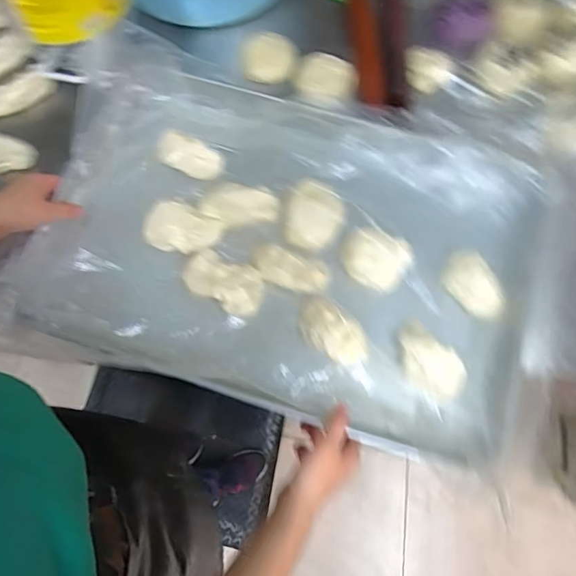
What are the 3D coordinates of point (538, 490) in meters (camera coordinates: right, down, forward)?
(0.731, 0.589, 1.295)

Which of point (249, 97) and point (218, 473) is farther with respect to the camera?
point (218, 473)

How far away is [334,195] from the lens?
0.59 metres

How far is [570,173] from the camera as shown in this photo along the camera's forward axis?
567 millimetres

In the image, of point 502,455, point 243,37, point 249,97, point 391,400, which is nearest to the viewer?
point 502,455

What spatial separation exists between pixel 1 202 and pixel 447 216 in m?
0.55

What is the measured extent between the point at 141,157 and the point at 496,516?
1283 mm

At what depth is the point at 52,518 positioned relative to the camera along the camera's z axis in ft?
0.91

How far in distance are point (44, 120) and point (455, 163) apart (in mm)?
626

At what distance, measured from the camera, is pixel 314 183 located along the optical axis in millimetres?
596

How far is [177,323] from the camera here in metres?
0.55

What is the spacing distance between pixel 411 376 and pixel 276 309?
0.586ft

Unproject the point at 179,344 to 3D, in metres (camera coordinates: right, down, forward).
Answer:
(-0.127, 0.066, 0.534)

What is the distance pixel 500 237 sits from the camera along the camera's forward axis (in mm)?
574

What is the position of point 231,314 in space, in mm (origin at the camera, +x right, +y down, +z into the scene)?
(-69, 32, 556)

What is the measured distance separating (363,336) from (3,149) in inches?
22.29

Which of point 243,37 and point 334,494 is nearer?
point 243,37

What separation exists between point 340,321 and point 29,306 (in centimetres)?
36.4

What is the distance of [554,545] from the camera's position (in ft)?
4.05

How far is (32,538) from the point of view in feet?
0.81

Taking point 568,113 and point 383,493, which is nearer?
point 568,113

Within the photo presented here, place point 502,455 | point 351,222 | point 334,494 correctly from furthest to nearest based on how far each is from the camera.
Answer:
point 334,494
point 351,222
point 502,455

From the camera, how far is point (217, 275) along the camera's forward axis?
568 millimetres
